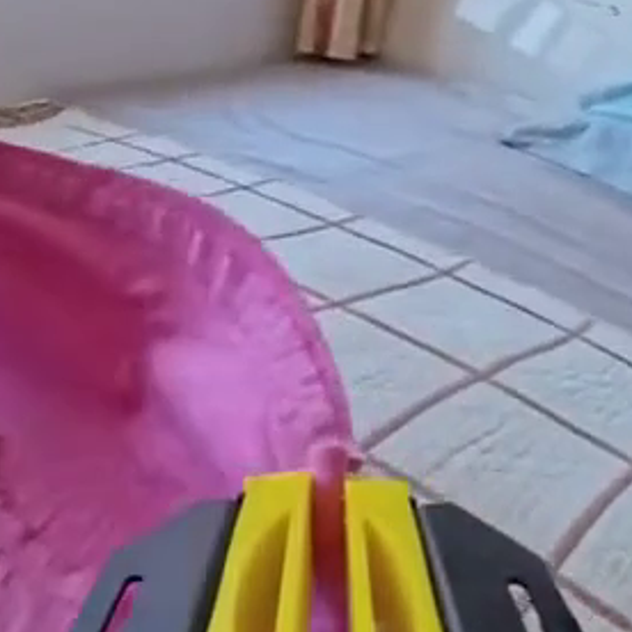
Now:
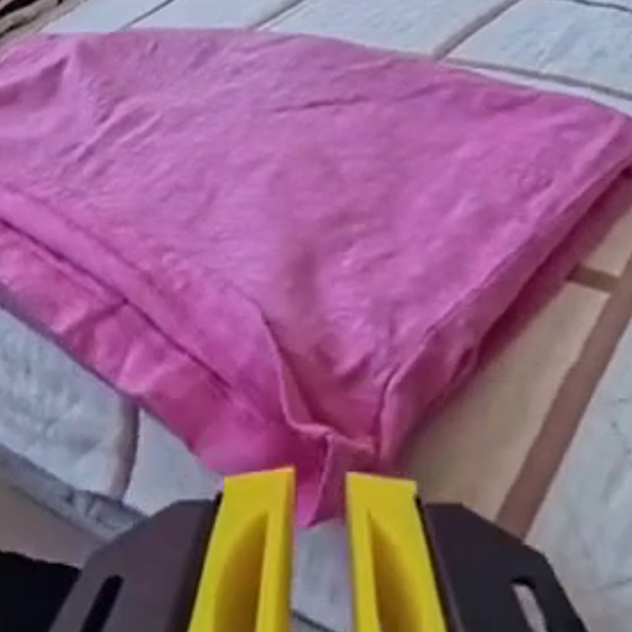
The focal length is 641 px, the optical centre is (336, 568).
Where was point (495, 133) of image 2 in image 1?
out of view
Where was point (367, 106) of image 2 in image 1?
out of view
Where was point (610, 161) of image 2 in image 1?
out of view
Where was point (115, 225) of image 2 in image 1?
out of view
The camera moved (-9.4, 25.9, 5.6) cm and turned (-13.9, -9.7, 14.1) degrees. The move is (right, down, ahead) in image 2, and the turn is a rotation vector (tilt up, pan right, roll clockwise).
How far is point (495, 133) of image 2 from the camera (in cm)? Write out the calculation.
In image 1: out of view, so can't triangulate
Estimated depth ≈ 25.4 cm
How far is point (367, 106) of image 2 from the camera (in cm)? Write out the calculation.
In image 1: out of view, so can't triangulate
Estimated depth ≈ 29.0 cm
